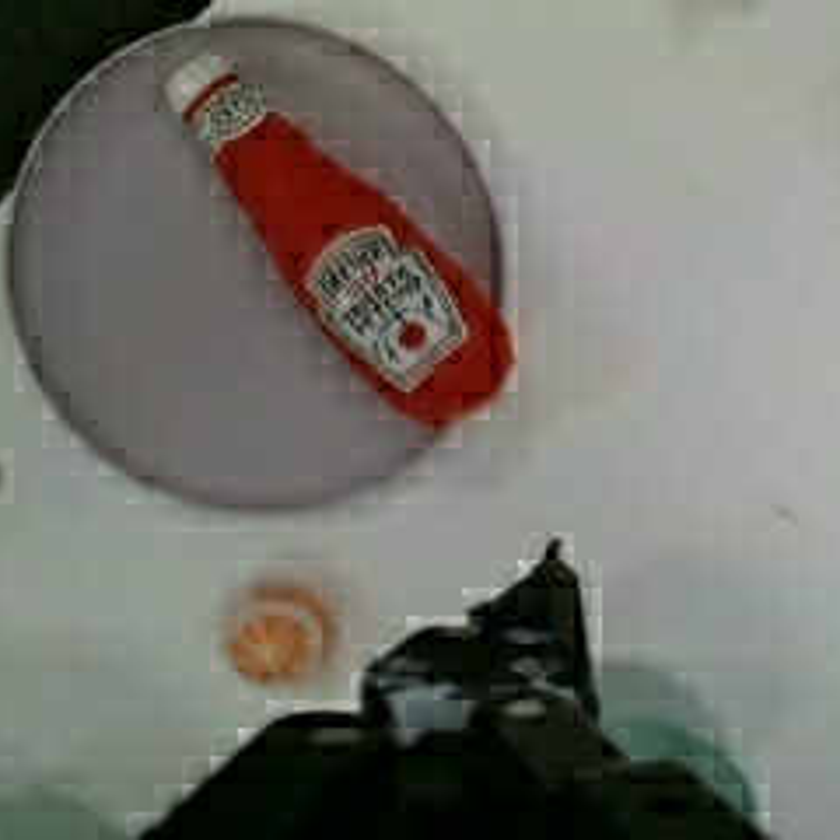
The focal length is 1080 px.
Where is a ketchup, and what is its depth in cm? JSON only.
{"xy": [348, 264], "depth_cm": 46.5}
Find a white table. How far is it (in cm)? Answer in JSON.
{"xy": [813, 316], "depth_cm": 54.3}
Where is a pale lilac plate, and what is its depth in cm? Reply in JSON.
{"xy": [145, 351], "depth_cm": 51.6}
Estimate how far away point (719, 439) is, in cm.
54.1
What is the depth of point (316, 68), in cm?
51.3
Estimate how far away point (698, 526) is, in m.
0.541
